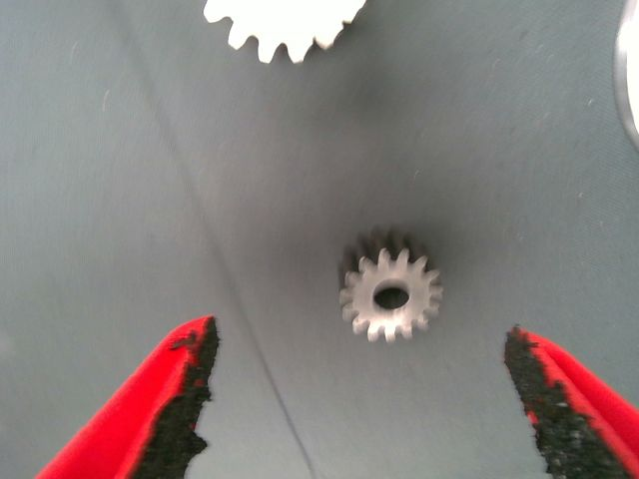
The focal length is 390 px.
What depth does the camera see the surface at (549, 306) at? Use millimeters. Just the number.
194
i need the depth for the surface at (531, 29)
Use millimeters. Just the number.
141
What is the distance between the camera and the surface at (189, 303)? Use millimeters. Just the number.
192
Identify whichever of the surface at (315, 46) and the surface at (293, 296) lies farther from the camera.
surface at (293, 296)
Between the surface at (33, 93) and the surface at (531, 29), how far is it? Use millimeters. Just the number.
192
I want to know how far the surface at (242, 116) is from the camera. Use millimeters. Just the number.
154
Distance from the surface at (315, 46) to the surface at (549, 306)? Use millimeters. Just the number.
165
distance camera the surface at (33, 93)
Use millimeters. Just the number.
152
